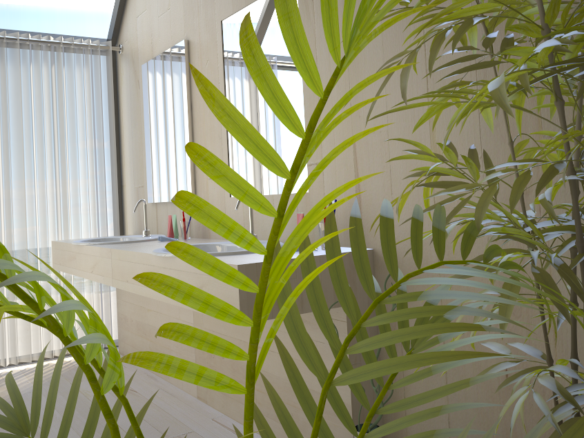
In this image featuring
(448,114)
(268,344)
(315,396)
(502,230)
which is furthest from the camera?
(315,396)

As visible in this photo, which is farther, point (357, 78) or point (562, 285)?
point (357, 78)

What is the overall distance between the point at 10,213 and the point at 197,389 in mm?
1691

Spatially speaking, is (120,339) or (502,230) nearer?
(502,230)

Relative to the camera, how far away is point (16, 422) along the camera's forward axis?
2.30ft

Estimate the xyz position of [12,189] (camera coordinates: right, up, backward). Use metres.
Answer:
(-1.76, 0.19, -3.79)

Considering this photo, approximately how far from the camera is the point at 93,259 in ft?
10.0

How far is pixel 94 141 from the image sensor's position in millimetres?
4011

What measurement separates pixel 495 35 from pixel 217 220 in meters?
0.76

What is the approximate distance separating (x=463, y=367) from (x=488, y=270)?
1.04 m

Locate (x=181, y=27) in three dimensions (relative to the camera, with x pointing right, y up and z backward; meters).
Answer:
(-0.61, 1.06, -3.30)

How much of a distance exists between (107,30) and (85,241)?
11467 millimetres

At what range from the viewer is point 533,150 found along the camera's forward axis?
114 cm

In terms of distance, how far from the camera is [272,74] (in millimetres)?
350

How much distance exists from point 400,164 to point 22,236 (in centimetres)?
274

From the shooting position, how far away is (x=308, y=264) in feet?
2.07

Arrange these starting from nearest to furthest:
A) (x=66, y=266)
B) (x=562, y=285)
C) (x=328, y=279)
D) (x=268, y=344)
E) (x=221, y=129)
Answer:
(x=268, y=344), (x=562, y=285), (x=328, y=279), (x=221, y=129), (x=66, y=266)

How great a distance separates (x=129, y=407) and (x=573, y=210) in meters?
0.67

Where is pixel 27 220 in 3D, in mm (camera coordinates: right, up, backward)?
(-1671, -9, -3827)

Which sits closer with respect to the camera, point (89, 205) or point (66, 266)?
point (66, 266)

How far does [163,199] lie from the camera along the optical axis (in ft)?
11.7

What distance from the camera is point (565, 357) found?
5.11 feet

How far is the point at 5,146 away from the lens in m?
3.73
